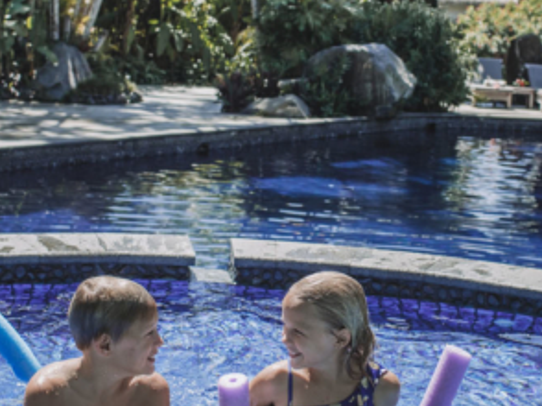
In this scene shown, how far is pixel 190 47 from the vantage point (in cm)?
2144

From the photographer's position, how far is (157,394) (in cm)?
363

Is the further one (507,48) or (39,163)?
(507,48)

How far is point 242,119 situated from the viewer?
46.4 feet

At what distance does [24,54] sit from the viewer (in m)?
15.9

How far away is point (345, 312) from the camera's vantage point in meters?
3.38

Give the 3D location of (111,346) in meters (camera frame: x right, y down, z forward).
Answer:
(-0.50, 0.45, 3.29)

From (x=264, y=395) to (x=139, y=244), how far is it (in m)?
2.58

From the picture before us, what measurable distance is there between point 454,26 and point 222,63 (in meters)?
5.74

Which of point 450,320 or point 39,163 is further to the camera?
point 39,163

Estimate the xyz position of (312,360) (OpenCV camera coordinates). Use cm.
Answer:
(14, 53, 349)

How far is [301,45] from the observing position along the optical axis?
55.7ft

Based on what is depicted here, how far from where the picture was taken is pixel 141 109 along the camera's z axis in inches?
586

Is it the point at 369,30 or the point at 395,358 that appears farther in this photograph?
the point at 369,30

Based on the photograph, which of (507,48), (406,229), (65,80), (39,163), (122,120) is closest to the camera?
(406,229)

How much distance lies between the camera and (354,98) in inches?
634

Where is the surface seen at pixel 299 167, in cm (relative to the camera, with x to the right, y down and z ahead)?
(33, -42, 1180)

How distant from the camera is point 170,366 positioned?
5.06 metres

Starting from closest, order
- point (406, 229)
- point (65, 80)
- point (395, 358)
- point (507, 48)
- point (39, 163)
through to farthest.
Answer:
point (395, 358) → point (406, 229) → point (39, 163) → point (65, 80) → point (507, 48)

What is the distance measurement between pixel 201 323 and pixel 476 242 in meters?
3.10

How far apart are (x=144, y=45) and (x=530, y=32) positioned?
9.91m

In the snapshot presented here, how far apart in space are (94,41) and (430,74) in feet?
19.6

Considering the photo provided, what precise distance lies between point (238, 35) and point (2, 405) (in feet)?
60.5
